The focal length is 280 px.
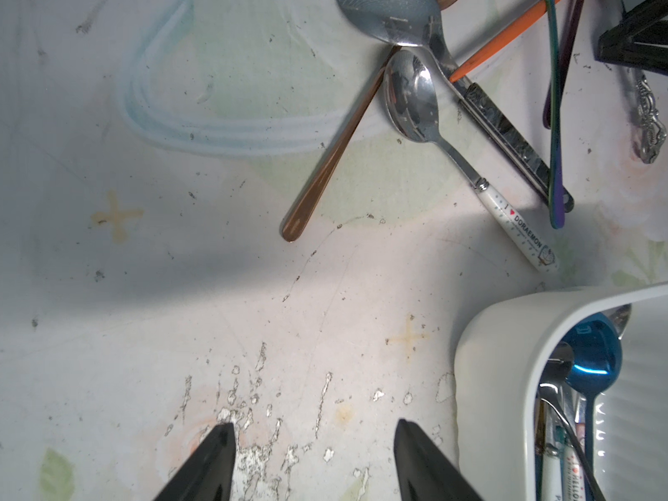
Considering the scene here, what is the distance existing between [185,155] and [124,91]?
39 mm

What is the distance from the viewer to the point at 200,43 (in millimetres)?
147

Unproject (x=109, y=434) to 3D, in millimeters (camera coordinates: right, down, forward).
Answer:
(-123, 94, 142)

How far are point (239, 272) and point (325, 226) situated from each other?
0.06m

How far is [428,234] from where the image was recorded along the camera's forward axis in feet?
0.62

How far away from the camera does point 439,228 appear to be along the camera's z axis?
0.19 m

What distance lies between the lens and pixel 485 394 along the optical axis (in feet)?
0.54

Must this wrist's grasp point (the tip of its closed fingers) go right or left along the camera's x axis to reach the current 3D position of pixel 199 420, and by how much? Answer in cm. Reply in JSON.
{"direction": "left", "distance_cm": 7.2}

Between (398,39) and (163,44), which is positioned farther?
(398,39)

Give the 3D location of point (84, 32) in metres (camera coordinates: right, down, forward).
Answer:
(-0.122, -0.099, 0.133)

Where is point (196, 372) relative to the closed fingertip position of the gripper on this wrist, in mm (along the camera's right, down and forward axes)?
(-73, 11, 60)

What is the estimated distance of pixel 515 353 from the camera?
0.485ft

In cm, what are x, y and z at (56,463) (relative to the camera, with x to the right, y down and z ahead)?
(-14.7, 10.5, 13.6)

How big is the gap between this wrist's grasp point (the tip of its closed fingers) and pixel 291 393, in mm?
84

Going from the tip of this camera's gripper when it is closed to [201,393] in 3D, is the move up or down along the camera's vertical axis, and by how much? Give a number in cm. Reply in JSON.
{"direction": "down", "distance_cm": 2.4}

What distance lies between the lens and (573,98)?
8.63 inches

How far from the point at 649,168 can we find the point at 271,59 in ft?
1.00

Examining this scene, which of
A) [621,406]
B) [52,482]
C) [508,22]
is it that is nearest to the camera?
[52,482]

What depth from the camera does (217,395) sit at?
157 mm

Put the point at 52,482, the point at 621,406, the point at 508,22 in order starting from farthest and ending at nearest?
the point at 621,406 > the point at 508,22 > the point at 52,482

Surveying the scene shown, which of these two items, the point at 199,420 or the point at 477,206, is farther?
the point at 477,206

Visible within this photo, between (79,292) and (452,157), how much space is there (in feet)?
0.75

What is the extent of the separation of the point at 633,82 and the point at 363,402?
12.00 inches

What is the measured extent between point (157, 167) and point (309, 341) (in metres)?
0.12

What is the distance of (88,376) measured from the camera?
139mm

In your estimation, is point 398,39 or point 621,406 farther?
point 621,406

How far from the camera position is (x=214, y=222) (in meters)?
0.15
